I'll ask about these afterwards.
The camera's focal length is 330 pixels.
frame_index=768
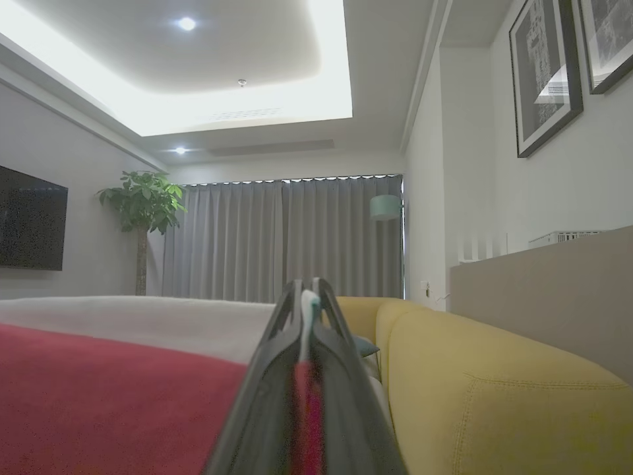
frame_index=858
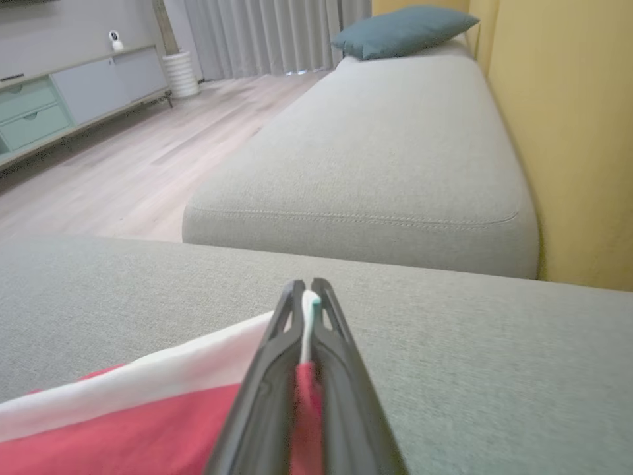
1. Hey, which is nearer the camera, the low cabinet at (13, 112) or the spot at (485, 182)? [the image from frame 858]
The spot at (485, 182), it seems.
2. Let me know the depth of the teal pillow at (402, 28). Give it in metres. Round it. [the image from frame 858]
The depth is 1.3 m.
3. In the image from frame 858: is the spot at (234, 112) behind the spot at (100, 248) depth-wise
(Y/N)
Y
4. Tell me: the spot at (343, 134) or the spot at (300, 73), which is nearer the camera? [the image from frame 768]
That's the spot at (300, 73).
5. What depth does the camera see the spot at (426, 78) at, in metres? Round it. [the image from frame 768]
2.4 m.
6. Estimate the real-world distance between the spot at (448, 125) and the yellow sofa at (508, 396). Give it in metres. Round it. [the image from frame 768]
My estimate is 1.8 m.
